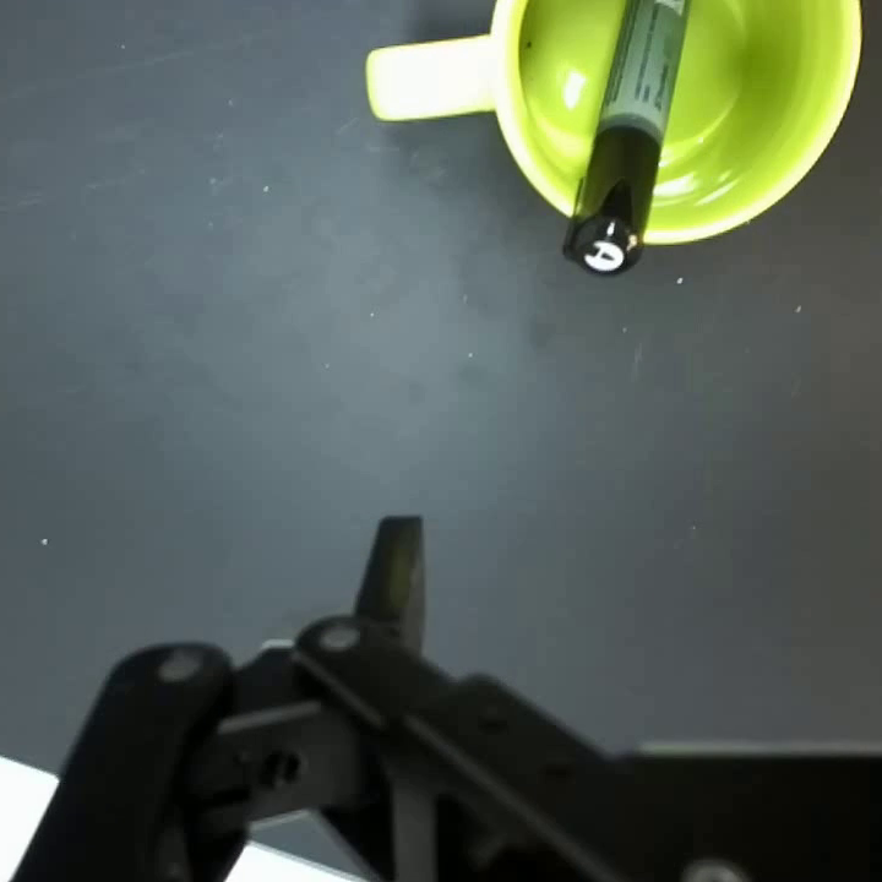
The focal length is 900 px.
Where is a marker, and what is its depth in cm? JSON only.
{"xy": [603, 243], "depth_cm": 20.7}
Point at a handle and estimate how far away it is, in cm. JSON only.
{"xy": [429, 77], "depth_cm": 22.8}
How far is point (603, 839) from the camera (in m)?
0.073
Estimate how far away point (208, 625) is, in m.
0.398
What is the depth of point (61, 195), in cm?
32.2
